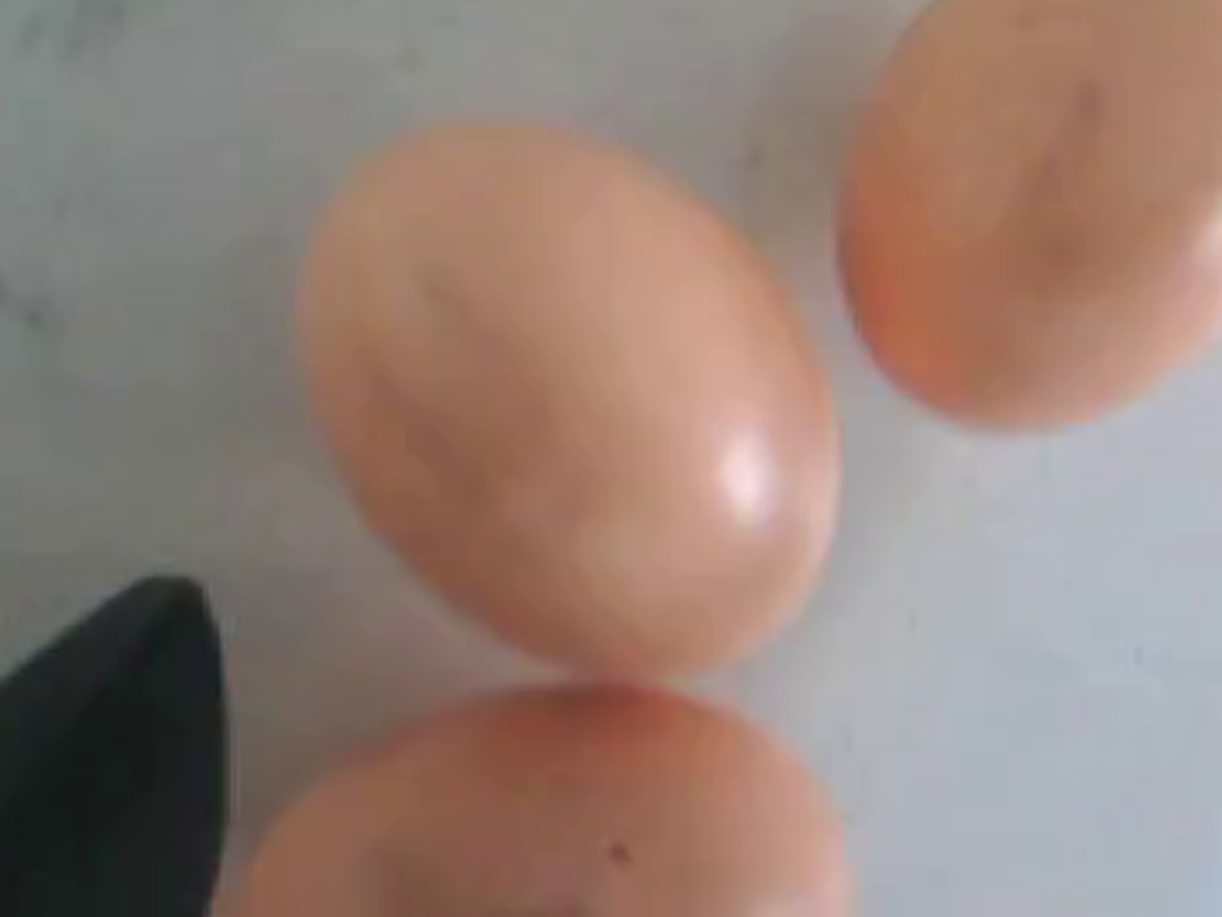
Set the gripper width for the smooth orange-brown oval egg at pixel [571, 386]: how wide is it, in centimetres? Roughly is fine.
6

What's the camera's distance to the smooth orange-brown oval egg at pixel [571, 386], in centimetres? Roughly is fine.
14

